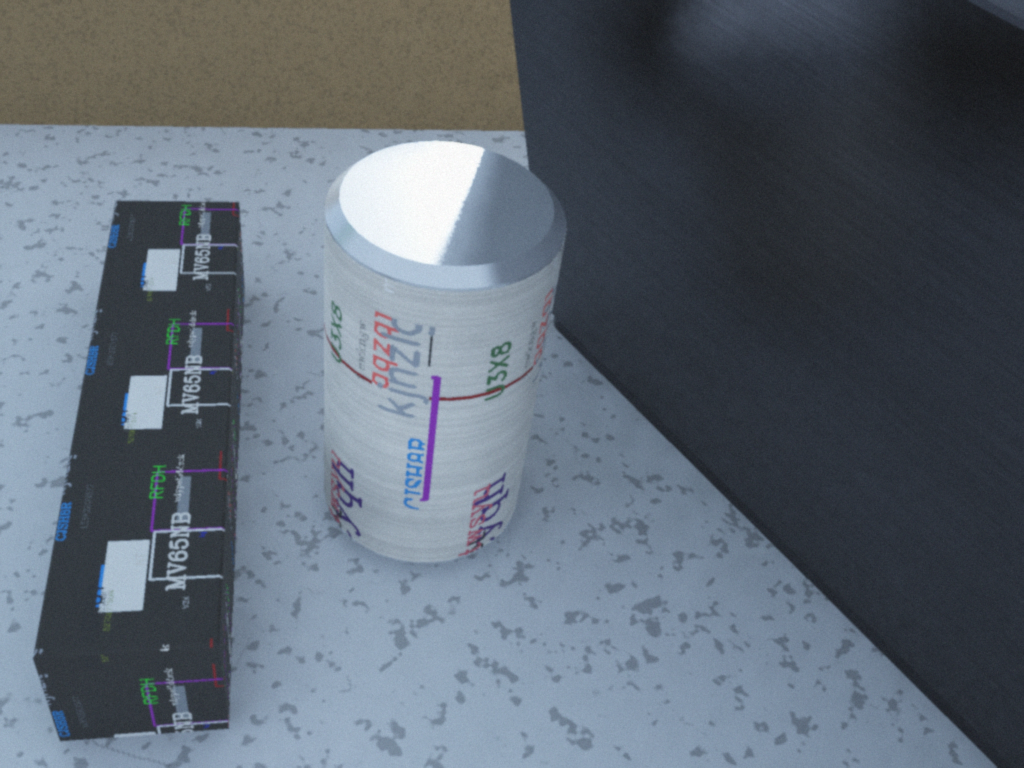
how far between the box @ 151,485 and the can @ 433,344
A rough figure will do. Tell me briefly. About 10 centimetres.
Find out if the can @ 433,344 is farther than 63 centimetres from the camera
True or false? False
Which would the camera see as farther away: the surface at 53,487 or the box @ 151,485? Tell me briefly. The surface at 53,487, by depth.
